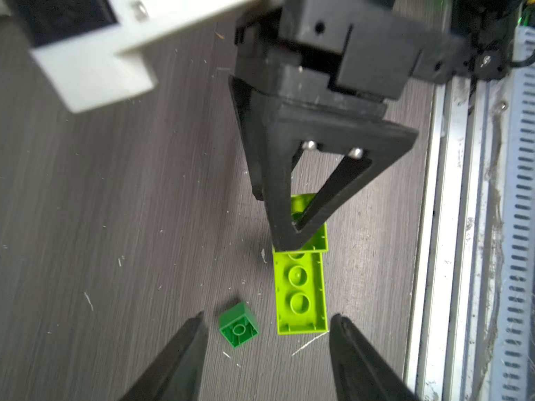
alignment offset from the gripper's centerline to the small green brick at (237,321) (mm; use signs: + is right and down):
(-26, 126)
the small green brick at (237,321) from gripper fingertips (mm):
163
